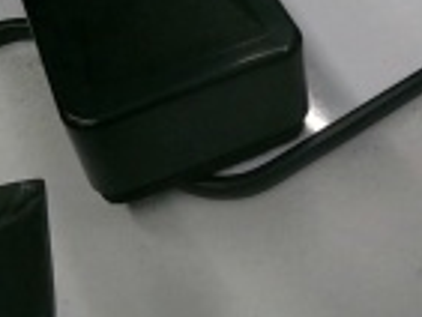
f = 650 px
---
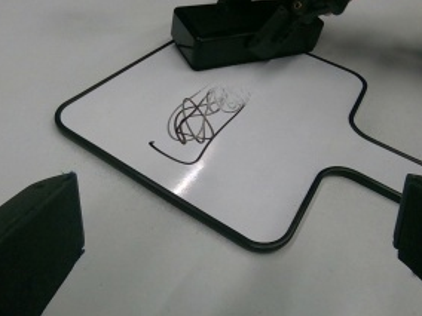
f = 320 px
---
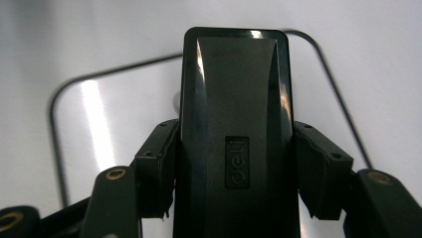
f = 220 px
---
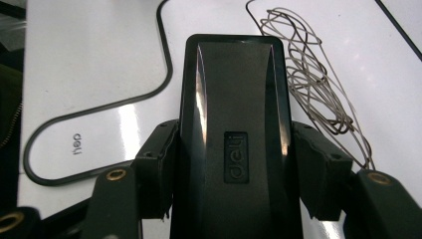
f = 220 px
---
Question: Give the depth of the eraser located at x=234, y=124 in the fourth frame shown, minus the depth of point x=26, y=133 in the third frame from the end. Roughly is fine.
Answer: -0.11 metres

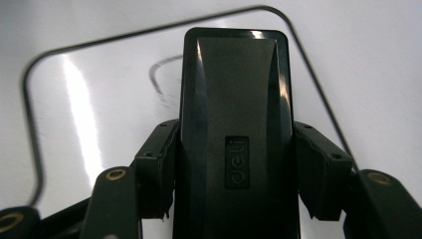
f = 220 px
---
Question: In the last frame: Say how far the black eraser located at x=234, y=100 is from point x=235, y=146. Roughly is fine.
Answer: 0.02 metres

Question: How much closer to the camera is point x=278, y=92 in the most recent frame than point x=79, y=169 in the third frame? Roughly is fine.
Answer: 0.03 metres

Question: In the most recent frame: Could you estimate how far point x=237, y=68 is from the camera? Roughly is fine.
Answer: 0.09 metres

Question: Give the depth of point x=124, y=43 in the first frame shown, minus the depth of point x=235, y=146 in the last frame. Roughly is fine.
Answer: 0.05 metres

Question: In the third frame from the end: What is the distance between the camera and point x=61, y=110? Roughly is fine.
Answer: 0.12 metres

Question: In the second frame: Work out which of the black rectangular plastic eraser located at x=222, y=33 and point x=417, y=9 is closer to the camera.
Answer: the black rectangular plastic eraser located at x=222, y=33

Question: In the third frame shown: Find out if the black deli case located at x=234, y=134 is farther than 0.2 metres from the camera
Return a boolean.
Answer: false

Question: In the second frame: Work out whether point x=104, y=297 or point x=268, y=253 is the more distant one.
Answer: point x=268, y=253

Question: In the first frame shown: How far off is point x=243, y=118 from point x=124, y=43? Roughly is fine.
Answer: 0.03 metres

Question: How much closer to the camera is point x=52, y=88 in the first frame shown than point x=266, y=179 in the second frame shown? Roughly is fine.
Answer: 0.06 metres

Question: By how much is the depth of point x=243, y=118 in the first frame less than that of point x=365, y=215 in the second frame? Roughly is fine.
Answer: 0.05 metres

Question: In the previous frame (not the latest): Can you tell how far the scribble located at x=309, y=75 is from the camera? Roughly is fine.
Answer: 0.14 metres

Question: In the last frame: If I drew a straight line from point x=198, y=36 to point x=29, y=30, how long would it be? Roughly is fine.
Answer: 0.11 metres

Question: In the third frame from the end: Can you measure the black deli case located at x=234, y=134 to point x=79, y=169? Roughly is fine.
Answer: 0.08 metres

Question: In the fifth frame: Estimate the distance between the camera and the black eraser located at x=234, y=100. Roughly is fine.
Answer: 0.08 metres

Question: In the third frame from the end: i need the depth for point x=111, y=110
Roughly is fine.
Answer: 0.12 metres

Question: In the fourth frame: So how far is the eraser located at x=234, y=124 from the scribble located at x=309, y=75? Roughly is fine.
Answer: 0.08 metres

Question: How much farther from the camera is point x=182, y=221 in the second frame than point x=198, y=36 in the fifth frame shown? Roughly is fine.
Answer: 0.08 metres

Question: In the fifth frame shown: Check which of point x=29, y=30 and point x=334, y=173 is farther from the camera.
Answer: point x=29, y=30

